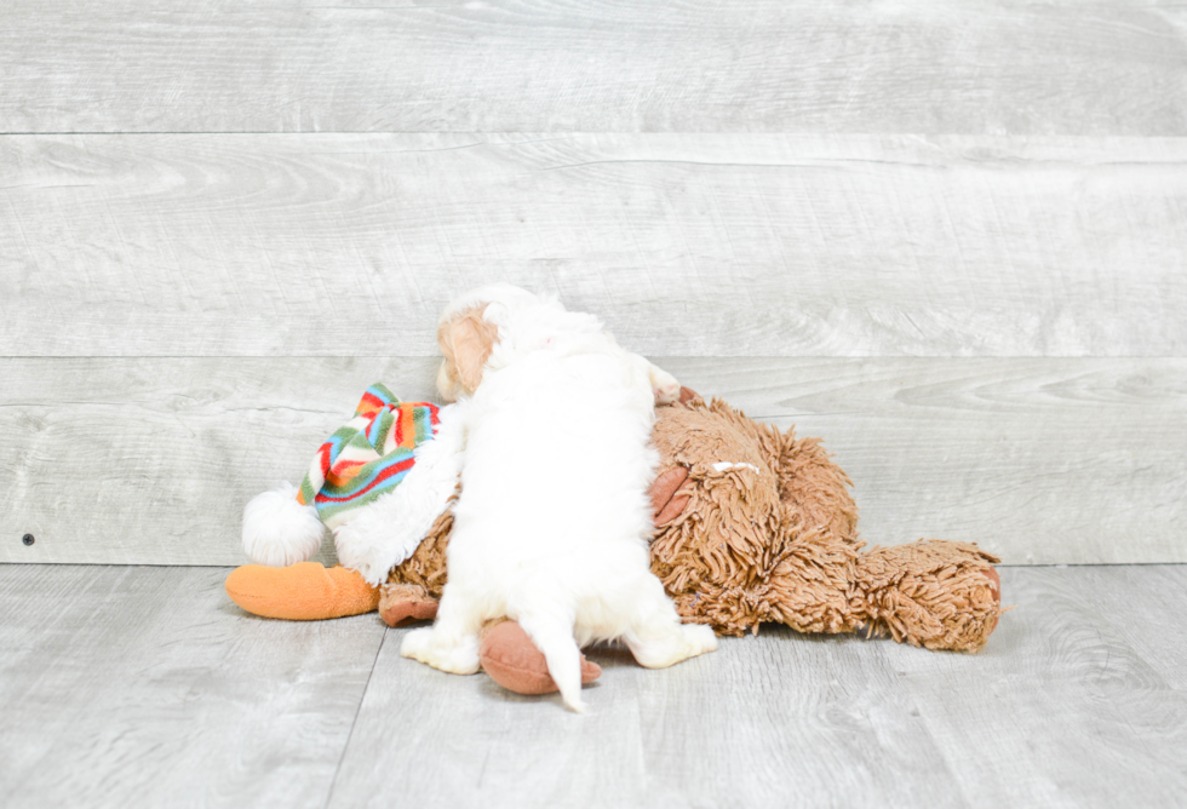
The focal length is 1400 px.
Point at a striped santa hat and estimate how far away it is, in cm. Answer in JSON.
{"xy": [340, 477], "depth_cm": 82.9}
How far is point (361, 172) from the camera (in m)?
0.89
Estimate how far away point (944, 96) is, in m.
0.91
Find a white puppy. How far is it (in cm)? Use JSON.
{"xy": [550, 492], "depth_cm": 76.2}
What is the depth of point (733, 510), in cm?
80.7
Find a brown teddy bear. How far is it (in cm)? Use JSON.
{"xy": [705, 558], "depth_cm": 80.2}
